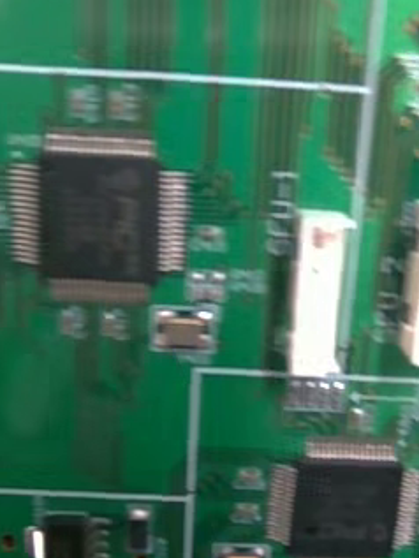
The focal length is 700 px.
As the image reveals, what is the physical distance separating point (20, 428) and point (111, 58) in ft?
0.105

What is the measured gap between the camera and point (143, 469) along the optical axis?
0.201 ft

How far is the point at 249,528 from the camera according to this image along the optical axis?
6.2cm

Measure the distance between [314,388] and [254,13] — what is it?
3.0 cm

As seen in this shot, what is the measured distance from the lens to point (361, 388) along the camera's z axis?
0.194 feet

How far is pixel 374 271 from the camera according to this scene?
0.057 metres

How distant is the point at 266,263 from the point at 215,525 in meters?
0.025

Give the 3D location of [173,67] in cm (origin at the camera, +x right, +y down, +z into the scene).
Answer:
(-0.3, -1.6, 5.4)

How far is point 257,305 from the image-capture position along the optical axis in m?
0.058

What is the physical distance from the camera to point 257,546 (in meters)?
0.063

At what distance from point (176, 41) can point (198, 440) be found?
0.108 ft

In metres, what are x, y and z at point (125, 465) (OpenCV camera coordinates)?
(-0.007, 0.017, 0.061)

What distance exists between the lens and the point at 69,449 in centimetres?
6.1

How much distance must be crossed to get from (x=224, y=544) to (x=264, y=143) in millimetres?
36

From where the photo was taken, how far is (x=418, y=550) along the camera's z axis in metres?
0.063

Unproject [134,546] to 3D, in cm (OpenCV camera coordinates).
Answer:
(-0.7, 2.4, 6.2)

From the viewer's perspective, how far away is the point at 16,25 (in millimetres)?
54

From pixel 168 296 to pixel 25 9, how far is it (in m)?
0.024
